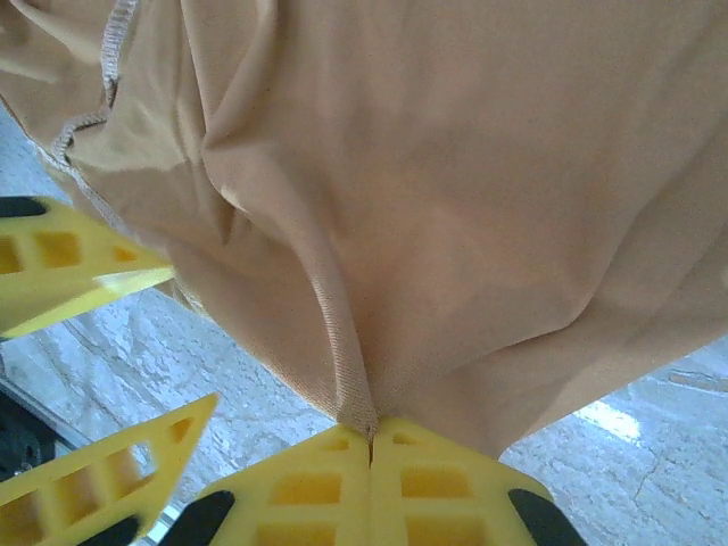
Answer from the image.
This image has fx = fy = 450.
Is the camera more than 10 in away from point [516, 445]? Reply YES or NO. NO
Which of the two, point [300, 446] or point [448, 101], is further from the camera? point [448, 101]
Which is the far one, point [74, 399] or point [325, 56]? point [74, 399]
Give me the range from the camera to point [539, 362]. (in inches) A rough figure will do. 5
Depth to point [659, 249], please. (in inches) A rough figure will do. 5
